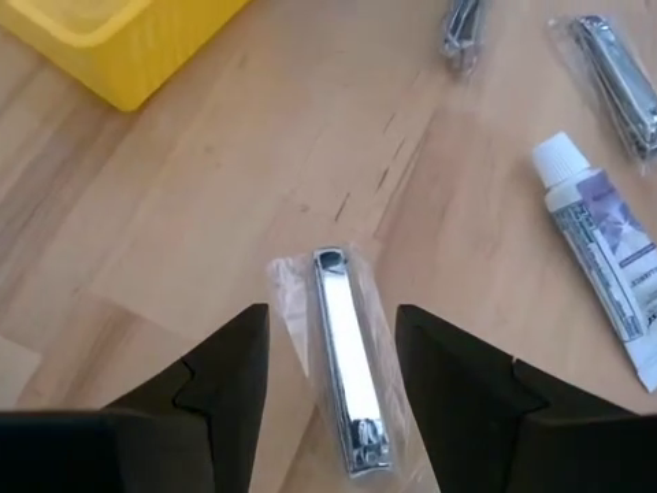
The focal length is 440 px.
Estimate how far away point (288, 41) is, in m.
0.202
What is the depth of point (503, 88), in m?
0.205
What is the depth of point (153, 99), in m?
0.187
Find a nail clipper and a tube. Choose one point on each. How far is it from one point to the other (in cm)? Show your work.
Nail clipper: at (345, 363), depth: about 15.1 cm
Tube: at (612, 258), depth: about 16.7 cm
Offset across the image: about 11.0 cm
Depth offset = 16.7 - 15.1 = 1.6 cm
Total distance = sqrt(offset across the image^2 + depth offset^2) = sqrt(11.0^2 + 1.6^2) = 11.1 cm
